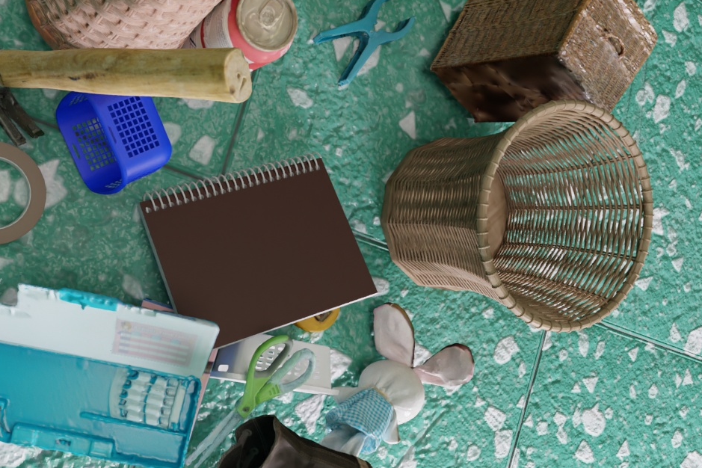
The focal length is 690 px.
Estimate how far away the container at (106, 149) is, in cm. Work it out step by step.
Edges: (73, 91), (118, 192)
True size ≈ 10.1 cm
Size in the image = √((118 − 73)² + (192 − 91)²) = 111 px
Depth = focal length × true size ÷ size in the image = 690 × 10.1 ÷ 111 = 62.8 cm
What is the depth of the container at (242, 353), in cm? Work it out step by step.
Edges: (217, 353), (331, 371)
True size ≈ 12.2 cm
Size in the image = √((331 − 217)² + (371 − 353)²) = 115 px
Depth = focal length × true size ÷ size in the image = 690 × 12.2 ÷ 115 = 73.2 cm
